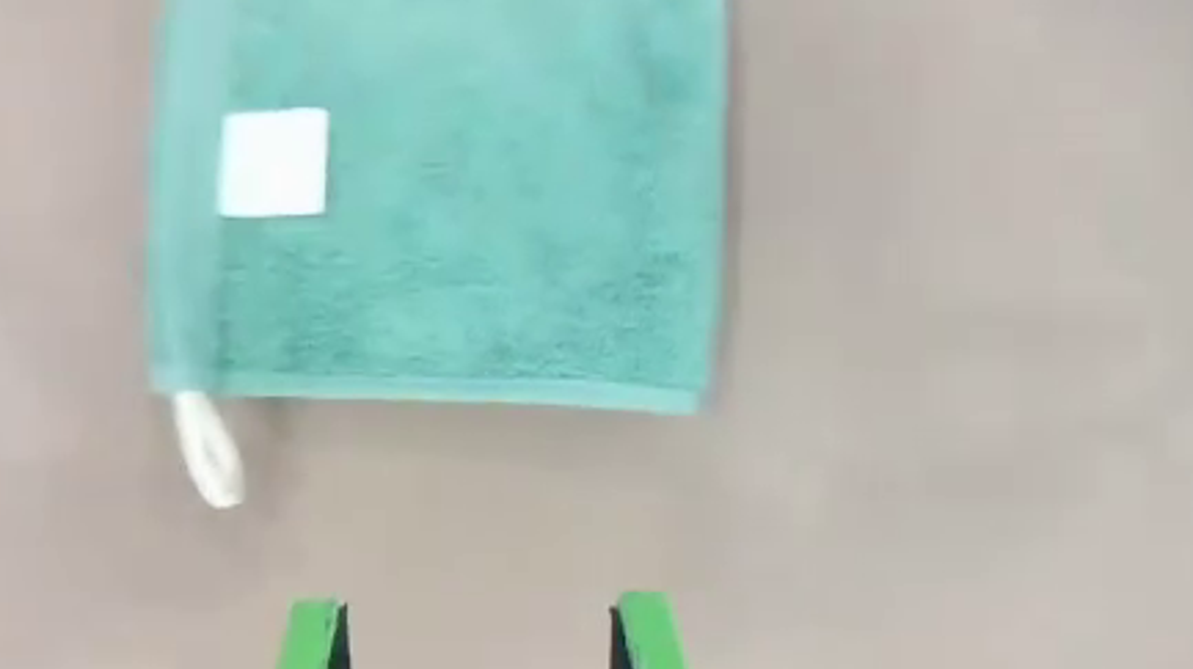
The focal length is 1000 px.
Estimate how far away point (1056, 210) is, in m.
0.324
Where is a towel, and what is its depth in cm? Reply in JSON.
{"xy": [461, 70], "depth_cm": 29.2}
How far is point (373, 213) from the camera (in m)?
0.287
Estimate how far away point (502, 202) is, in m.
0.289
